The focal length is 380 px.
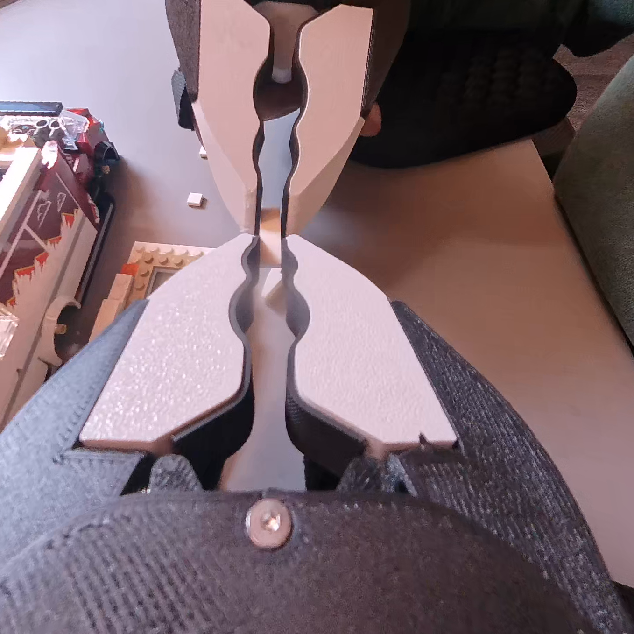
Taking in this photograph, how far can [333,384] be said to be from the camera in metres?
0.08

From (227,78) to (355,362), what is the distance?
0.11 m

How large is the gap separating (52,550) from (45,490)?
0.039ft

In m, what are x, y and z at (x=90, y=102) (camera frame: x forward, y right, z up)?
(0.242, -0.169, 0.161)

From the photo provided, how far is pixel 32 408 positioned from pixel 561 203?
271mm

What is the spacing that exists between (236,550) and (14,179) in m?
0.15

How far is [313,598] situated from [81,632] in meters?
0.03

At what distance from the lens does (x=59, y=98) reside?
241mm

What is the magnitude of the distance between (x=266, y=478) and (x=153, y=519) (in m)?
0.11

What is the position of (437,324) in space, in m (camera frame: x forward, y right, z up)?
(0.195, 0.057, -0.001)

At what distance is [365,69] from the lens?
5.24 inches

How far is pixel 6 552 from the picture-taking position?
0.05 metres

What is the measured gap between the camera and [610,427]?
0.18m

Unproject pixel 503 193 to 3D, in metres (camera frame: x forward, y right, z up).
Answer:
(0.234, 0.110, 0.077)

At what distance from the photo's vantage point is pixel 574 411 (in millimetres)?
184

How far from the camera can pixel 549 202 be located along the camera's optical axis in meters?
0.23

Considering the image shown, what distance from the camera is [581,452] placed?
178 mm

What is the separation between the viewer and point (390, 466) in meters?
0.07
